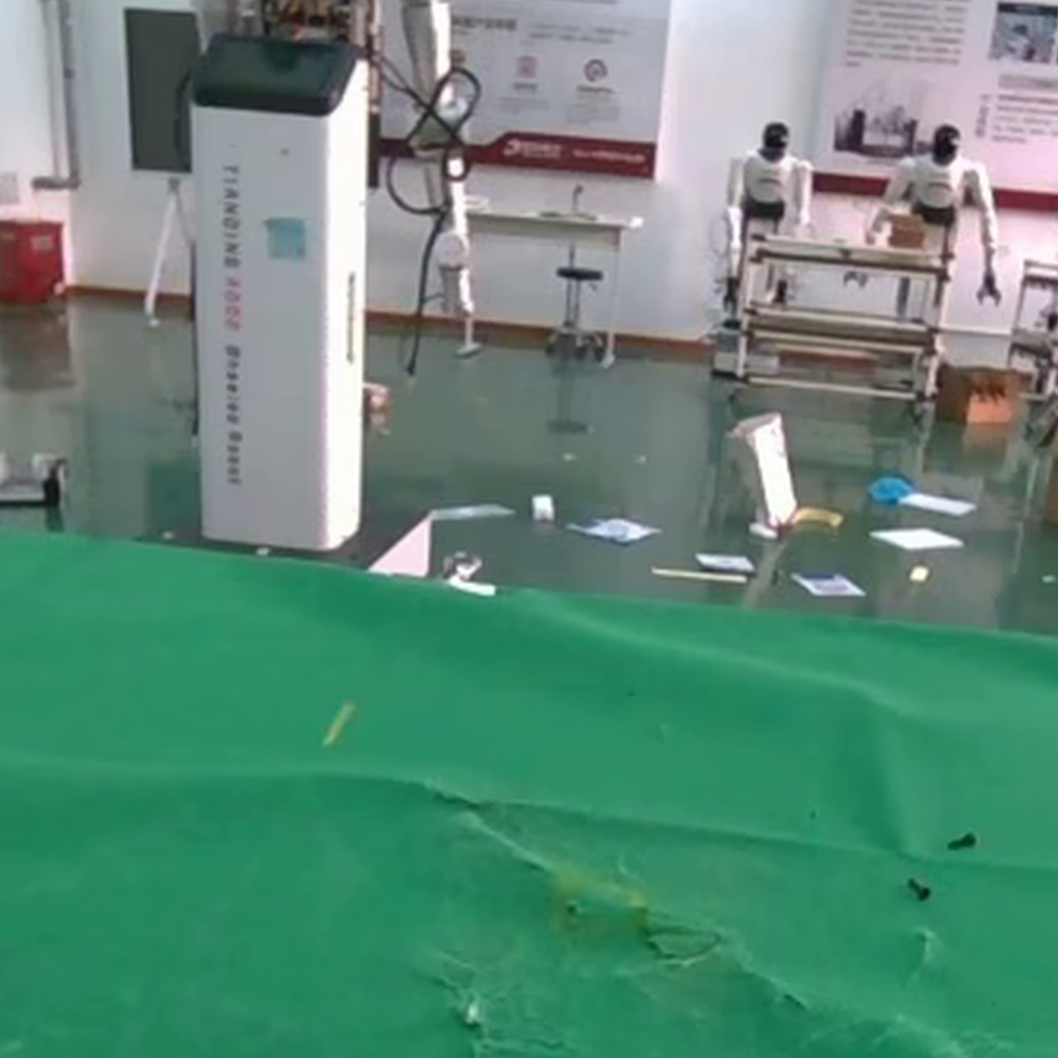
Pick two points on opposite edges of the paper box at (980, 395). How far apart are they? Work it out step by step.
Physical size ≈ 41.2 cm
Endpoints: (939, 395), (1018, 395)
Size in pixels = 1018 - 939 = 79 px
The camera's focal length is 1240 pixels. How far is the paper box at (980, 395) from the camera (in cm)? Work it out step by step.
Depth = focal length · physical size / size in pixels = 1240 · 41.2 / 79 = 646.7 cm
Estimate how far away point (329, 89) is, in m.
2.261
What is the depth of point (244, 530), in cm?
252.9
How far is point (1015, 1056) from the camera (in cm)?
41.8
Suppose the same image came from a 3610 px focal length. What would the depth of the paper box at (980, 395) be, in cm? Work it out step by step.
Depth = focal length · physical size / size in pixels = 3610 · 41.2 / 79 = 1882.7 cm
